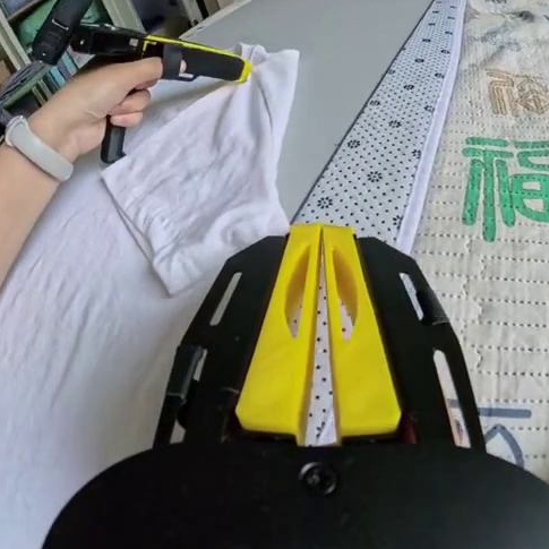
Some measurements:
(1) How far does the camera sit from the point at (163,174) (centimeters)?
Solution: 38.6 cm.
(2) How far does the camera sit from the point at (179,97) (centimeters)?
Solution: 49.2 cm.
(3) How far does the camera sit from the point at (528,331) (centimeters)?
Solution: 18.9 cm.
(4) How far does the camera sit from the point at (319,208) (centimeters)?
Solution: 28.5 cm.
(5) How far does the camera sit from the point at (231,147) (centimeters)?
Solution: 37.2 cm.
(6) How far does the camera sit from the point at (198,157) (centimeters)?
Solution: 38.1 cm.
